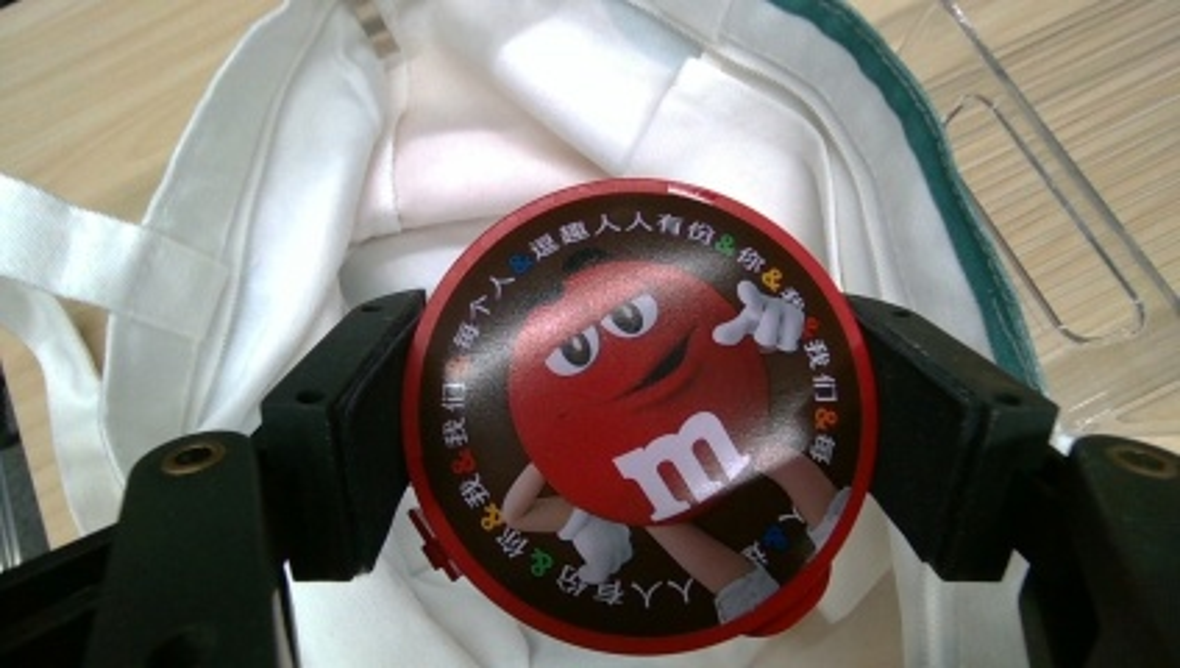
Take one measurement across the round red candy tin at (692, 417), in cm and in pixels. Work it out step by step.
Real span ≈ 5.7 cm
Endpoints: (404, 417), (875, 417)
Span in the image = 875 − 404 = 471 px
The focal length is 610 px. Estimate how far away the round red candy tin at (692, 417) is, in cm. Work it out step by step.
Distance from the camera = focal length × real span / span in the image = 610 × 5.7 / 471 = 7.4 cm
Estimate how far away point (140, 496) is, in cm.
6.0
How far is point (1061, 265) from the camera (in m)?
0.236
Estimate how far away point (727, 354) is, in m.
0.071
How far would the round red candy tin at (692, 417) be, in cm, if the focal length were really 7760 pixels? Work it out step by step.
Distance from the camera = focal length × real span / span in the image = 7760 × 5.7 / 471 = 93.9 cm
